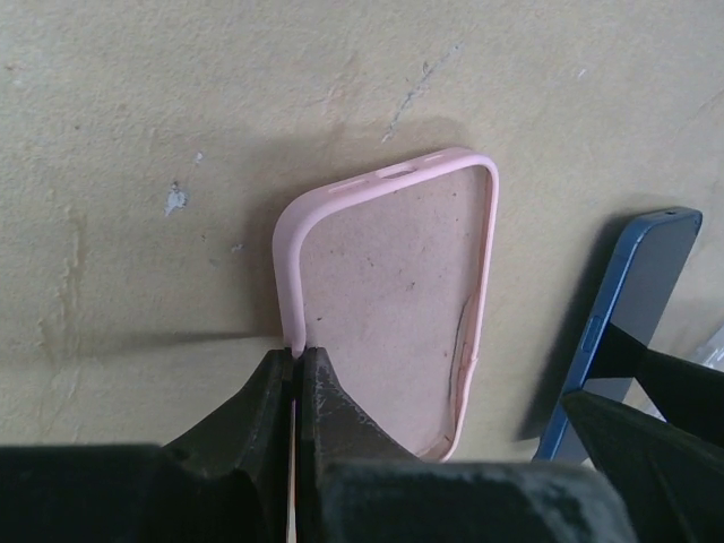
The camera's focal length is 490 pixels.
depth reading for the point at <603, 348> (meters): 0.232
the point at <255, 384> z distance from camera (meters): 0.107
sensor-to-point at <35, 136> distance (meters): 0.101
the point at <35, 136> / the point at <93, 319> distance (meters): 0.050
